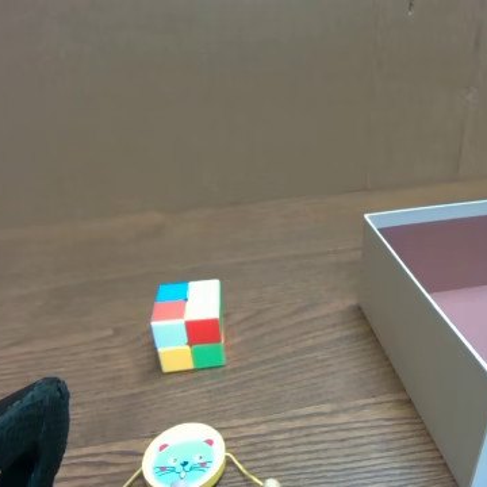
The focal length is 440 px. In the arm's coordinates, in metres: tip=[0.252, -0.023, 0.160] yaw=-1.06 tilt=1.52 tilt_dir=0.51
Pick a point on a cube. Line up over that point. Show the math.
Cube: at (186, 311)
Going straight down, the gripper lands: below the image
Offset right in the image ≈ -0.076 m
Offset up in the image ≈ 0.192 m
Image right, in the arm's axes = (cos(yaw), sin(yaw)) = (cos(-1.06), sin(-1.06)) = (0.489, -0.872)
Image up, in the arm's axes = (-sin(yaw), cos(yaw)) = (0.872, 0.489)
Move = offset right · image right + offset up · image up = -0.076 · (0.489, -0.872) + 0.192 · (0.872, 0.489) = (0.130, 0.160) m
Target = tip + move = (0.252, -0.023) + (0.130, 0.160) = (0.382, 0.137) m
Length of the move = √(0.130² + 0.160²) = 0.206 m
Already lined up (within 0.02 m)? 0.206 ≥ 0.02, so no
